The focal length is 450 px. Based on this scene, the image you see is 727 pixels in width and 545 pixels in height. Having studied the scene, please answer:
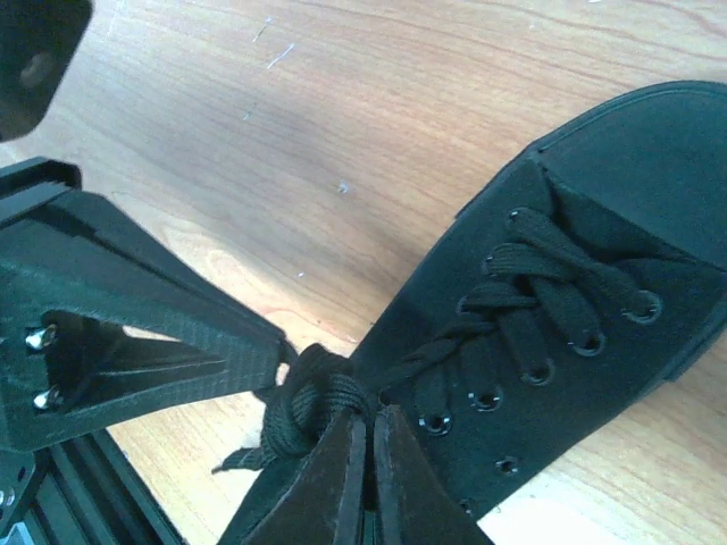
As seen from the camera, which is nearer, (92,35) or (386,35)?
(386,35)

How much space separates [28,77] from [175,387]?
9.1 centimetres

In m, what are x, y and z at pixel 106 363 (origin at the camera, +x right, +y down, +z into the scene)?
(-0.085, 0.030, 0.145)

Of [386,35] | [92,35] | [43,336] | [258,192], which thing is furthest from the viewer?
[92,35]

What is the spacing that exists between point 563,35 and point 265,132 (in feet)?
0.535

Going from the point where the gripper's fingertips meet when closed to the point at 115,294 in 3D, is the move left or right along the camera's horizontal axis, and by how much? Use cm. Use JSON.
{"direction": "left", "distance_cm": 6.5}

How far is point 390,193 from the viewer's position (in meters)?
0.216

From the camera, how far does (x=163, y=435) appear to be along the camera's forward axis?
0.842 ft

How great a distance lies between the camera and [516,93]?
196 mm

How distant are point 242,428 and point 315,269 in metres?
0.092

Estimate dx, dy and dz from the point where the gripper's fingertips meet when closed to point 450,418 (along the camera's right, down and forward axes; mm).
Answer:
(24, 9, 35)

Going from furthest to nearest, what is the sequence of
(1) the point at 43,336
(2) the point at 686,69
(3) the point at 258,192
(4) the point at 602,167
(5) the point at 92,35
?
(5) the point at 92,35 > (3) the point at 258,192 > (2) the point at 686,69 > (4) the point at 602,167 > (1) the point at 43,336

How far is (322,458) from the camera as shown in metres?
0.067

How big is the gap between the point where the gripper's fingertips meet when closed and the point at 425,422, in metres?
0.041

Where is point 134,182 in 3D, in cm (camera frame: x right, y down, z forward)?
(-16.2, -6.3, 31.2)

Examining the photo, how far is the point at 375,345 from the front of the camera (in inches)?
6.73

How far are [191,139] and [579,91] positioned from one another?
9.12 inches

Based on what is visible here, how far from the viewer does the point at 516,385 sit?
0.416ft

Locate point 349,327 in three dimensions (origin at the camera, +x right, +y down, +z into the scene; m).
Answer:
(-0.007, 0.027, 0.213)

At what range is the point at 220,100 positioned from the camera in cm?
28.6

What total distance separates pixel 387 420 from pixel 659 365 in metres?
0.093

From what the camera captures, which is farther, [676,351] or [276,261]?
[276,261]

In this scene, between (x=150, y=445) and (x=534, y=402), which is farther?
(x=150, y=445)

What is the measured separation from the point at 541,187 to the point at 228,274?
6.98 inches

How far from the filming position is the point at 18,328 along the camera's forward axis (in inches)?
4.29

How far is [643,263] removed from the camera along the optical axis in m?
0.121

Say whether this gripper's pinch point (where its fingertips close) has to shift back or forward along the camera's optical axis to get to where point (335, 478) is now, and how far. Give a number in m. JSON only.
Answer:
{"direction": "back", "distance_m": 0.032}
